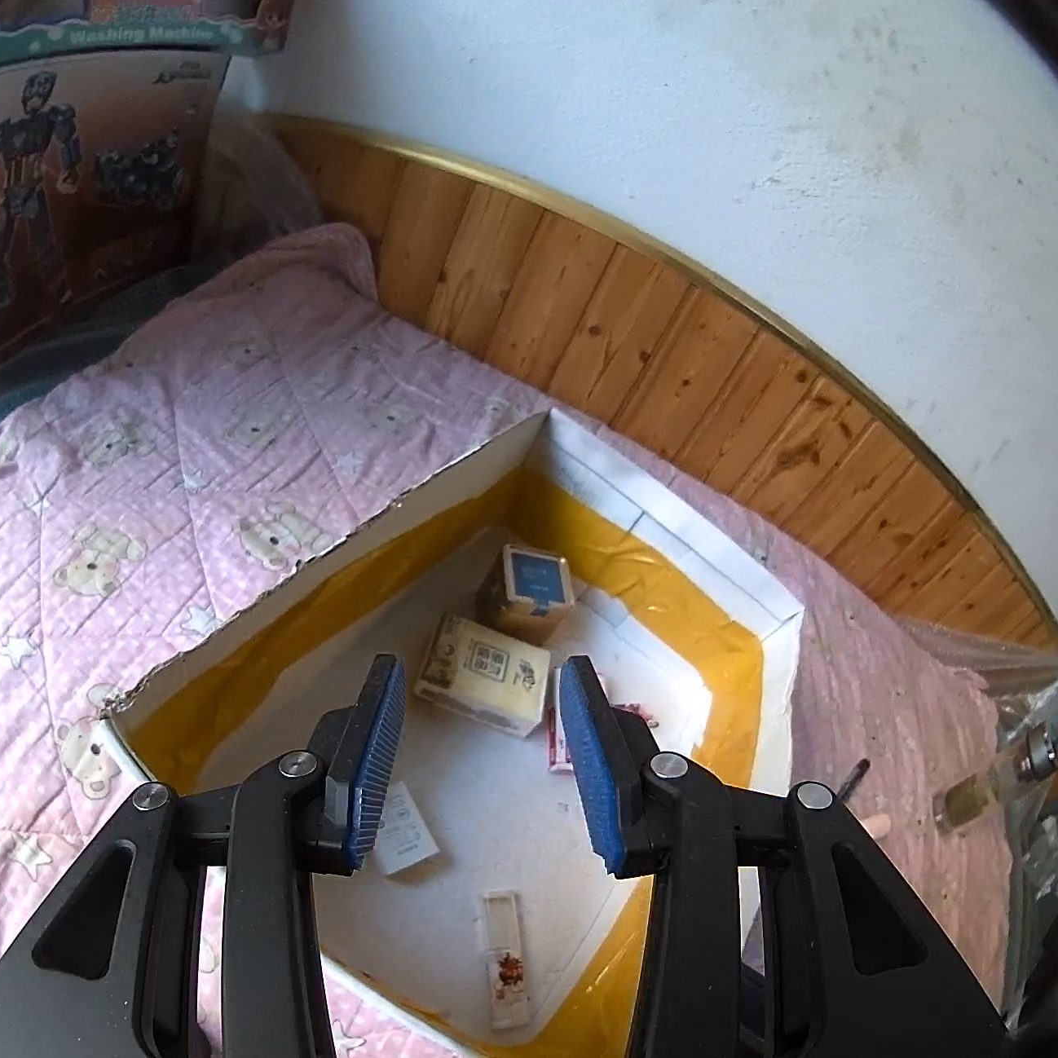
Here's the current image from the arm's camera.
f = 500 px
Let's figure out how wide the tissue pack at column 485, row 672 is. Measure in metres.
My estimate is 0.075 metres.
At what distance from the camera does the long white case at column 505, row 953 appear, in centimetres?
Approximately 19.6 centimetres.
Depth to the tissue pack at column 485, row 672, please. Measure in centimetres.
It's 28.2 centimetres away.
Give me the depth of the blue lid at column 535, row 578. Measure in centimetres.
Somewhere near 31.4 centimetres.
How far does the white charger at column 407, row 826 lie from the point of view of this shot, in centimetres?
That's 21.3 centimetres.
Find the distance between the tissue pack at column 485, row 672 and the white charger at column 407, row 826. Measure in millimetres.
That's roughly 101 millimetres.
